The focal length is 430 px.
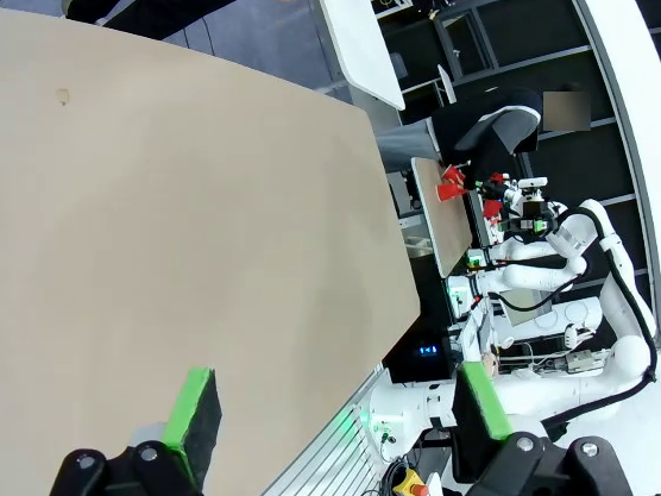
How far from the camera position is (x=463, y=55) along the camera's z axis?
14.429 feet

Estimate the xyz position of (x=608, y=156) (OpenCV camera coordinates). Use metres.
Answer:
(3.020, -1.016, 3.959)

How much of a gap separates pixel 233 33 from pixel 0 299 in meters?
2.371

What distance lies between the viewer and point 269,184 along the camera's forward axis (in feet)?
2.161

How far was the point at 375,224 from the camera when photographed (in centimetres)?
102.6

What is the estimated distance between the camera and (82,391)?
318 millimetres

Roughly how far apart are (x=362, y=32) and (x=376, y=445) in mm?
1307

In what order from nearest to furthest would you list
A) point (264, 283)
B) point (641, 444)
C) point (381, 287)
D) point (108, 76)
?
point (108, 76)
point (264, 283)
point (381, 287)
point (641, 444)

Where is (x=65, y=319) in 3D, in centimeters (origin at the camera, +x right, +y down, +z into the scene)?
(-23.0, 6.1, 32.2)

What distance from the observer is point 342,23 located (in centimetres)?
122.9

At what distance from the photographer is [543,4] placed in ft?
12.555

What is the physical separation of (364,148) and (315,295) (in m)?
0.517

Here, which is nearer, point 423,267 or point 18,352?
point 18,352

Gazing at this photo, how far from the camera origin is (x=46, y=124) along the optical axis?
1.101ft

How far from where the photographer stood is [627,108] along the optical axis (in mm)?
3613

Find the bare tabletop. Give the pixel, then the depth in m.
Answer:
[174,213], 0.471 m

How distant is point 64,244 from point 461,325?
6.799 feet

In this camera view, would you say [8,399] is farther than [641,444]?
No
